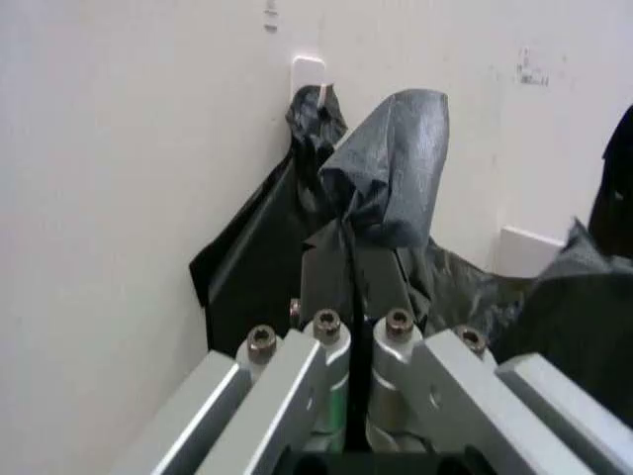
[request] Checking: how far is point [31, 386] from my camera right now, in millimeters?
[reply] 291
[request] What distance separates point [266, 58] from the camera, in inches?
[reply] 13.8
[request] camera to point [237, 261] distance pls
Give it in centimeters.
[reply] 36.2
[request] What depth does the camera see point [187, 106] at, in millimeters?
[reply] 317
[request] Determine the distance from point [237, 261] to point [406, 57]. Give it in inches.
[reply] 12.6
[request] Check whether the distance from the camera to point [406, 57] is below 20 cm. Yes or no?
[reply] No
